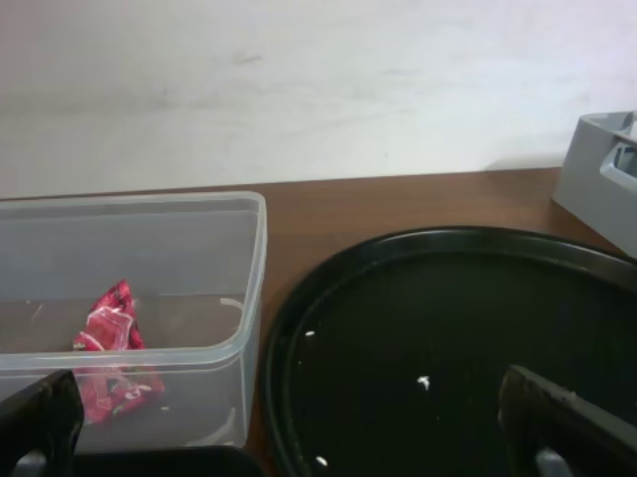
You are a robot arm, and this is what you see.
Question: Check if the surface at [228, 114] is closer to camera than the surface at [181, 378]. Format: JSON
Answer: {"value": false}

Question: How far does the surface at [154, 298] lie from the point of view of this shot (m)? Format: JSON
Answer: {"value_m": 0.394}

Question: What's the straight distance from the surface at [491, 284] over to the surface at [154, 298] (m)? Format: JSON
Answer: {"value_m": 0.310}

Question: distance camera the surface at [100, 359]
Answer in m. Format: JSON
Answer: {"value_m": 0.198}

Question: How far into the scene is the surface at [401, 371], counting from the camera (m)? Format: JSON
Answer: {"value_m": 0.314}

